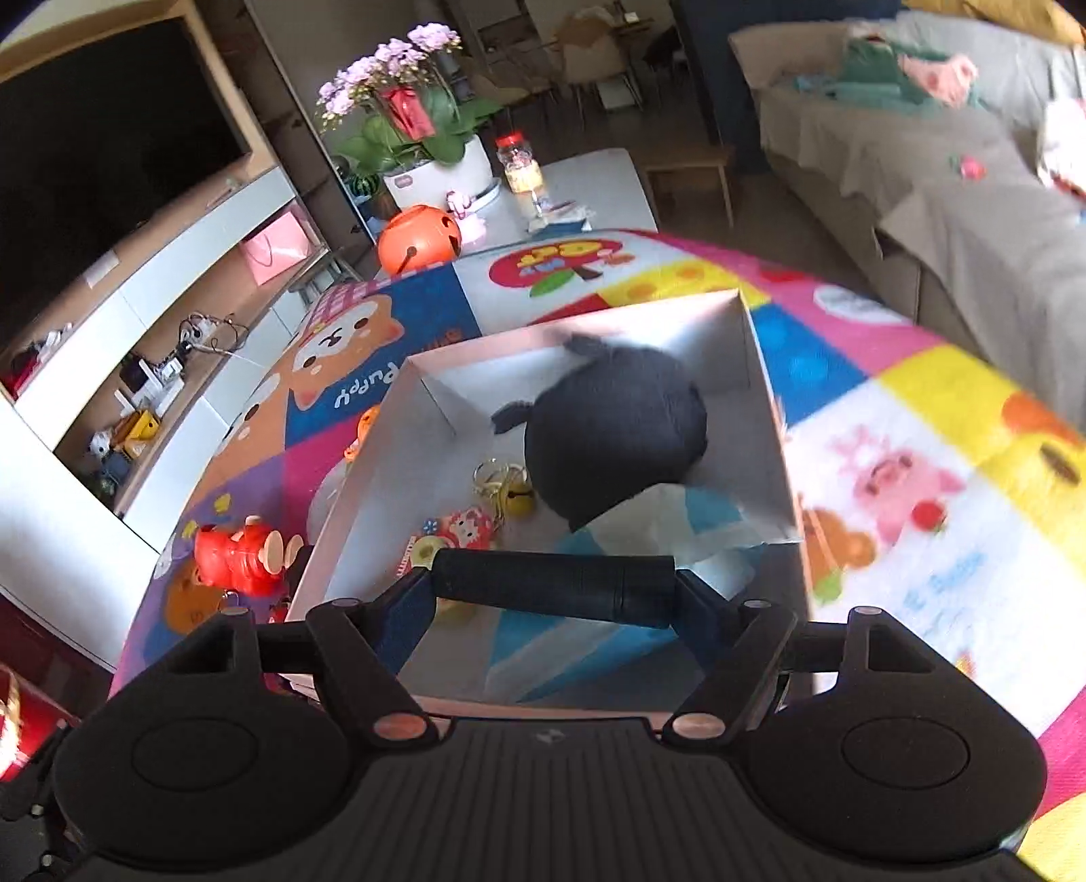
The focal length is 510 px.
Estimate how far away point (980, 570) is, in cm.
15.0
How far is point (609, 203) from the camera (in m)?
0.858
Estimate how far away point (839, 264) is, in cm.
114.6
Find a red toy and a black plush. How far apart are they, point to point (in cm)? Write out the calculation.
Red toy: at (246, 562), depth ≈ 27.0 cm
Black plush: at (620, 427), depth ≈ 20.9 cm
Difference across the image ≈ 23.2 cm
Depth difference = 27.0 - 20.9 = 6.1 cm
Straight-line distance = √(difference across the image² + depth difference²) = √(23.2² + 6.1²) = 24.0 cm
